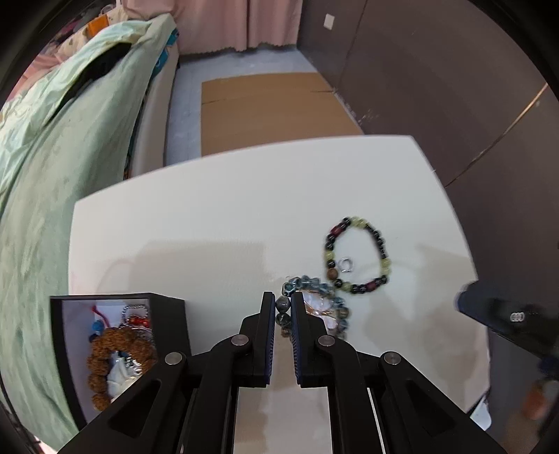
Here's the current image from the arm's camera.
The depth of pixel (154, 285) is 15.1 centimeters.
Judging by eye, pixel (417, 326) is 15.6 centimeters from the camera.
From the lens, pixel (367, 239) is about 17.8 centimeters away.
The direct distance between pixel (367, 239) and pixel (417, 326) works out to 9.5 centimeters.
The distance between the lens and pixel (384, 322) is 15.7 centimeters.
Seen from the camera, pixel (320, 304) lies at a depth of 15.8 centimeters.
From the lens, pixel (246, 261) is about 16.5 centimeters away.
